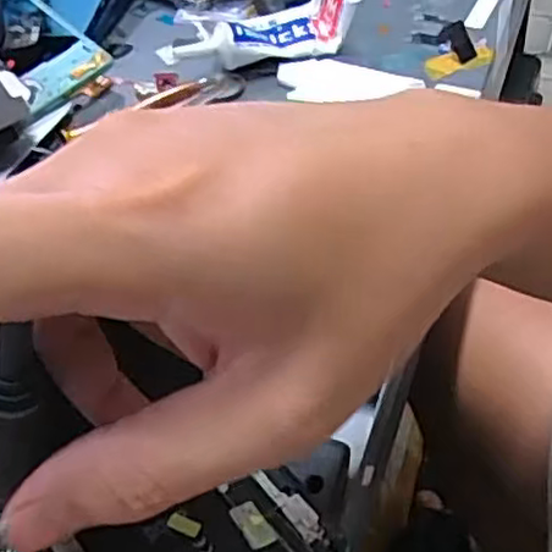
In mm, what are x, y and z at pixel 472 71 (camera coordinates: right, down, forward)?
(120, -125, 467)

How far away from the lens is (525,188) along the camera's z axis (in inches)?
8.23

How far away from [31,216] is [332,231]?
0.060m

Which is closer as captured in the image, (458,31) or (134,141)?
(134,141)

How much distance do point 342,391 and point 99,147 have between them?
0.246 ft

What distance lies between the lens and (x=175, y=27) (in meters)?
0.526

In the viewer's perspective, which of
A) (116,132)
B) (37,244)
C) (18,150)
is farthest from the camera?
(18,150)

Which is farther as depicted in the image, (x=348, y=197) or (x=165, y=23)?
(x=165, y=23)

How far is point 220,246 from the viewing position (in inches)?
6.12

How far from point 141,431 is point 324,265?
5.6cm

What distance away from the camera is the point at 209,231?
155mm

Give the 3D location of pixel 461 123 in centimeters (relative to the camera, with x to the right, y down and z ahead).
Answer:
(5.0, -4.1, 20.8)

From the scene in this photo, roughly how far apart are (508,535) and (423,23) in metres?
0.655

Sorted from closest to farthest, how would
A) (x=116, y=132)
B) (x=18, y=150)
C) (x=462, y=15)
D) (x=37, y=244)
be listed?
(x=37, y=244), (x=116, y=132), (x=18, y=150), (x=462, y=15)

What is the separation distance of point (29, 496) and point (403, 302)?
96 mm

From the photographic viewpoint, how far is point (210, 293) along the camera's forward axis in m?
0.157

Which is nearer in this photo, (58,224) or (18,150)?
(58,224)

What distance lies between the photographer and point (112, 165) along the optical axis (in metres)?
0.162

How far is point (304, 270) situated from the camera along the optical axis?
163 millimetres

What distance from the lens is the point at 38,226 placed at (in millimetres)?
148

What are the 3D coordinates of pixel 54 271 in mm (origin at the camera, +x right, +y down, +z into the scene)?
(-41, -1, 149)

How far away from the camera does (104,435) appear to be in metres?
0.181
